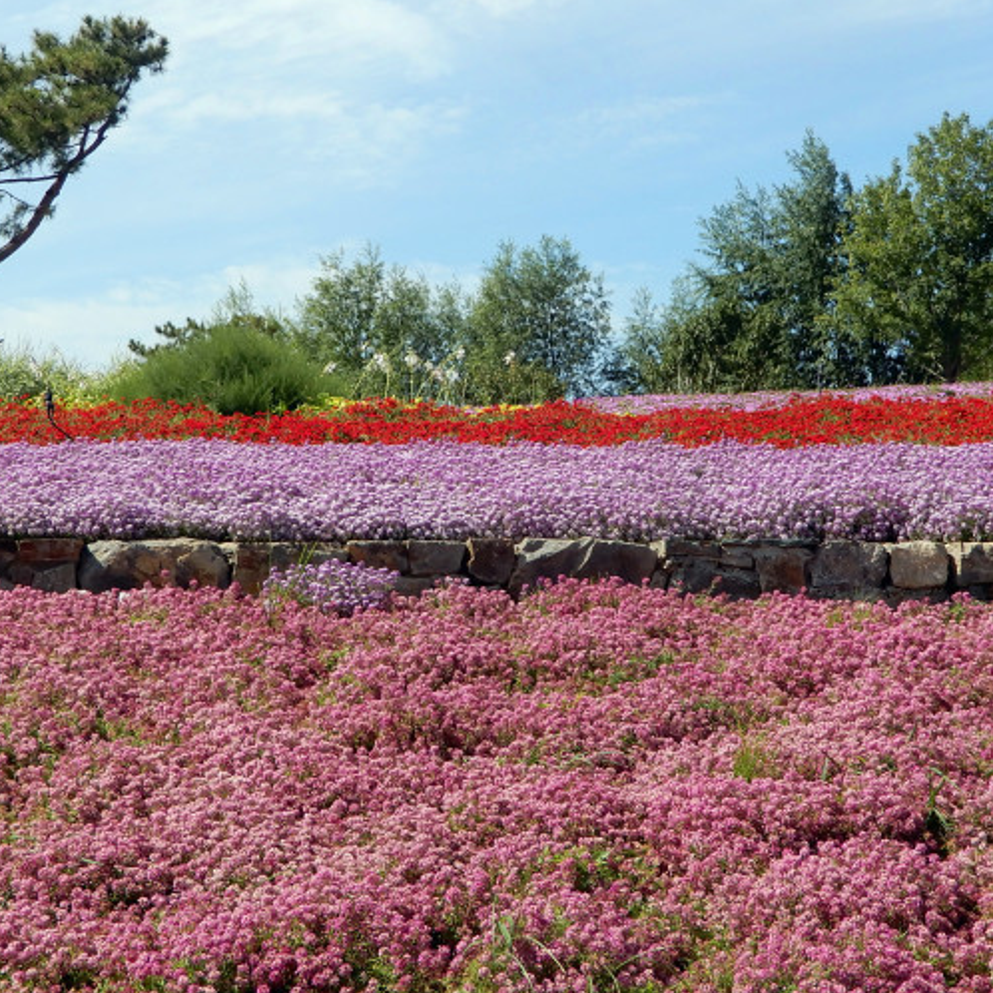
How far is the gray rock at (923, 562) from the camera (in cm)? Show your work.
Endpoints: (888, 565), (949, 565)
Physical size: about 32.2 cm
Size in the image = 949 - 888 = 61 px
Focal length: about 1440 px
Depth = focal length * physical size / size in the image = 1440 * 32.2 / 61 = 760.1 cm
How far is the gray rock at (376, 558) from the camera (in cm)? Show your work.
Endpoints: (347, 557), (407, 558)
Physical size: about 32.2 cm
Size in the image = sqrt((407 - 347)^2 + (558 - 557)^2) = 60 px
Depth = focal length * physical size / size in the image = 1440 * 32.2 / 60 = 772.8 cm
